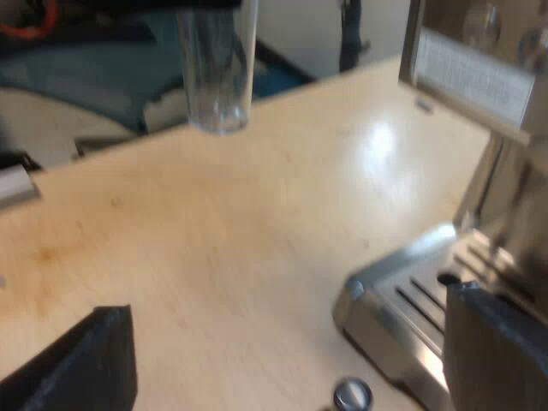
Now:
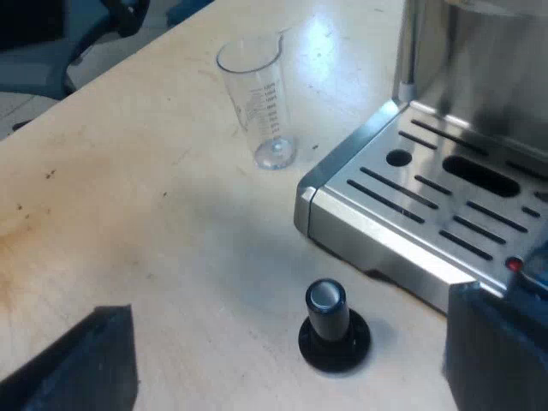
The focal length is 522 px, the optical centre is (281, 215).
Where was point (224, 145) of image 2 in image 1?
[281, 219]
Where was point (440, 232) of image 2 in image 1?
hidden
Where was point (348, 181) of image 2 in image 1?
[396, 287]
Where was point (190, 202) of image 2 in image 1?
[238, 263]
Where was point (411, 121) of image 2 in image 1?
[467, 247]
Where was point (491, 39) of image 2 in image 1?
out of view
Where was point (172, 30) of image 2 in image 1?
[258, 103]
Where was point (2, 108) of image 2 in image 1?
[72, 122]
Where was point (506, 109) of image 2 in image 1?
out of view
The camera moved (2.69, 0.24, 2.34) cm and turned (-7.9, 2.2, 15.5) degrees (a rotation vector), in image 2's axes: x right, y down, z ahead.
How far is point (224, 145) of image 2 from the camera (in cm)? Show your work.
Same point in image 1: (281, 219)
Lens distortion: small
Corrected for the turn = (281, 219) rotated by (7.9, -2.2, -15.5) degrees = (252, 150)
Disparity in x = 252 - 224 = 28 px
Pixels from centre = 252 - 281 = -29 px
Depth = (focal length * move right - pixels from centre * move ahead) / disparity = (522 * 2.69 - (-29) * 2.34) / 28 = (1404.18 - (-67.86)) / 28 = 1472.04 / 28 = 52.6 cm
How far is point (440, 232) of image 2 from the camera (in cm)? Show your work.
Same point in image 1: hidden, so can't triangulate
Depth by eye ≈ 34.9 cm
